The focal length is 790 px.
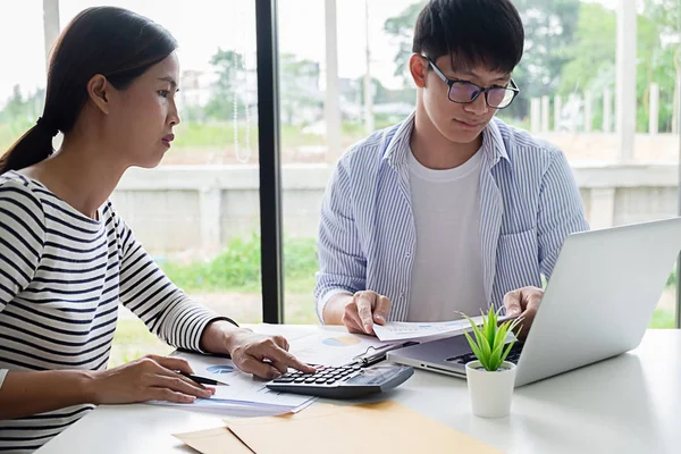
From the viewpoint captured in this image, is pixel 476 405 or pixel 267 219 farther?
pixel 267 219

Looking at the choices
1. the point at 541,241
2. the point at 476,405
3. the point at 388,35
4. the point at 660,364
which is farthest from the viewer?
the point at 388,35

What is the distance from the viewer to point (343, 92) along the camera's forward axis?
2480 mm

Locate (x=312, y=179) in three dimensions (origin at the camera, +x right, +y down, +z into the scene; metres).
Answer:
(-0.09, -0.15, 2.53)

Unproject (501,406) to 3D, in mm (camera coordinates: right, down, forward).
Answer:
(230, 257, 1131)

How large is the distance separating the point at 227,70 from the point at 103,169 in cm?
101

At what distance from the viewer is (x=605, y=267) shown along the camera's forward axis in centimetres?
123

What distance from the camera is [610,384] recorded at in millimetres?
1296

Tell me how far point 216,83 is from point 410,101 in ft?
2.02

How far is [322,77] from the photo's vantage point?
2.48m

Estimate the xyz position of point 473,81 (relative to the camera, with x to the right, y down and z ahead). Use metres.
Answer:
(0.30, -0.33, 1.79)

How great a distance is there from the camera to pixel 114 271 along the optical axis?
1.61 m

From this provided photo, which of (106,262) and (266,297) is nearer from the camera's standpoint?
(106,262)

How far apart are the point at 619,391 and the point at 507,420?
246mm

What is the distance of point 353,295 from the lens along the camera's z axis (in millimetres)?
1725

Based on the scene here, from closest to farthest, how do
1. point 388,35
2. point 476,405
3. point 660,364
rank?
point 476,405 → point 660,364 → point 388,35

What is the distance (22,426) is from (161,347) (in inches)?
49.0

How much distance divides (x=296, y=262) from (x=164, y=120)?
1024mm

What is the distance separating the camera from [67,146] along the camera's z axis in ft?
5.11

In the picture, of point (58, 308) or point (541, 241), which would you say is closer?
point (58, 308)

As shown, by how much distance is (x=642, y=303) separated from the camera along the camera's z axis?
141 cm

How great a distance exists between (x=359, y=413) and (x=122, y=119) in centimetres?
78

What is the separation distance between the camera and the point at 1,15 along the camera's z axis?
2580 mm
